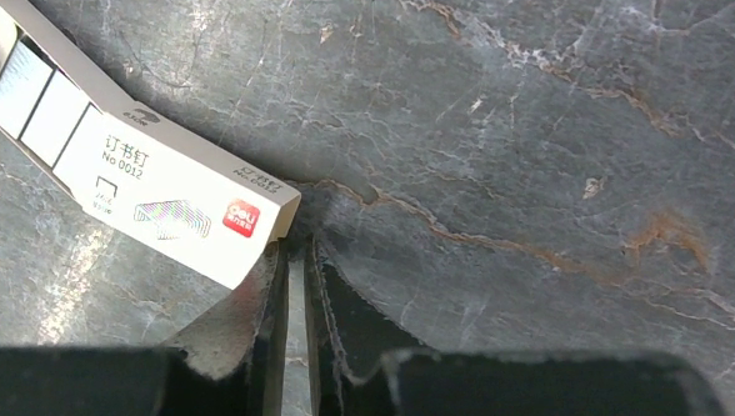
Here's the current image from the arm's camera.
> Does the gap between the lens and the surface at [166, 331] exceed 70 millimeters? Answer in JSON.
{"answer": true}
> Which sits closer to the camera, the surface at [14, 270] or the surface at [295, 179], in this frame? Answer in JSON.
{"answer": "surface at [295, 179]"}
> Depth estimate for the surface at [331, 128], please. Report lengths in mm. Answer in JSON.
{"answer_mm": 138}
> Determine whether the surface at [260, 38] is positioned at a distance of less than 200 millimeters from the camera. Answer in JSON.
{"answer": true}
